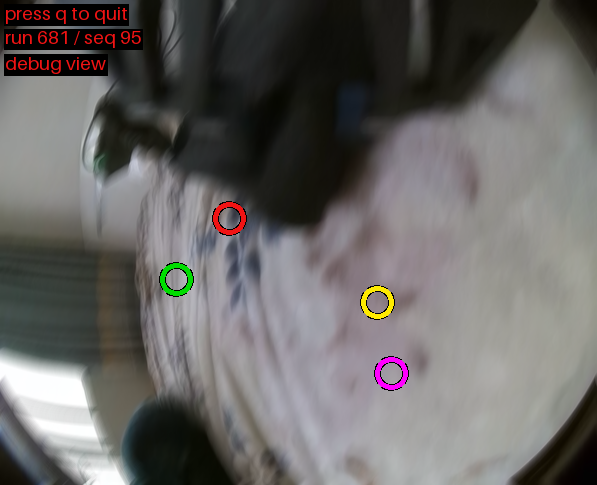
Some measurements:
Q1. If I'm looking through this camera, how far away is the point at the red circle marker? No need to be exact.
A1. ~21 cm

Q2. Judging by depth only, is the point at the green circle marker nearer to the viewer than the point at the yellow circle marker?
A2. no

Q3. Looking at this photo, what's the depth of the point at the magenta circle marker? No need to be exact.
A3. ~8 cm

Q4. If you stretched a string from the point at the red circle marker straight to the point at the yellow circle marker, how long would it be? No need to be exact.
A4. ~16 cm

